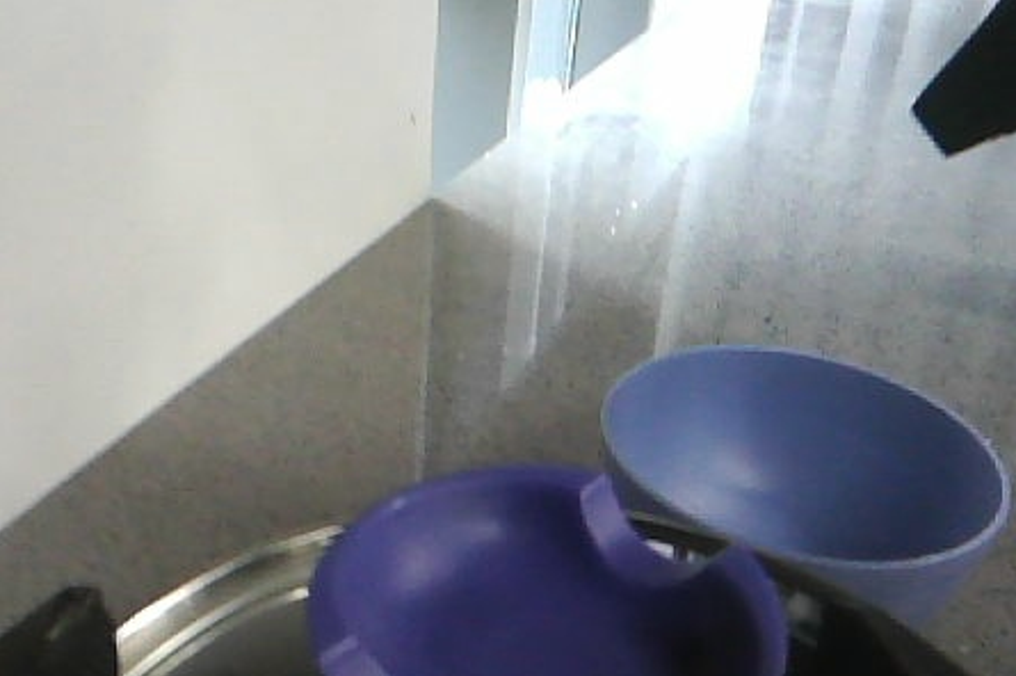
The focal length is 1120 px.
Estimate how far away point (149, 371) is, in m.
0.511
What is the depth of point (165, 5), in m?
0.463
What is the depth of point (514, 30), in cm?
157.3
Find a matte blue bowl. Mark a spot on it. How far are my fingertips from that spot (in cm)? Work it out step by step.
Where the fingertips would meet: pixel (468, 674), depth ≈ 11.6 cm
Matte blue bowl: pixel (508, 640), depth ≈ 15.1 cm
Ahead = object depth − fingertip depth = 15.1 − 11.6 = 3.5 cm
Right of the fingertips ≈ 0.5 cm
Down from the fingertips ≈ 0.5 cm
Total distance = √(ahead² + right² + down²) = √(3.5² + 0.5² + 0.5²) = 3.6 cm
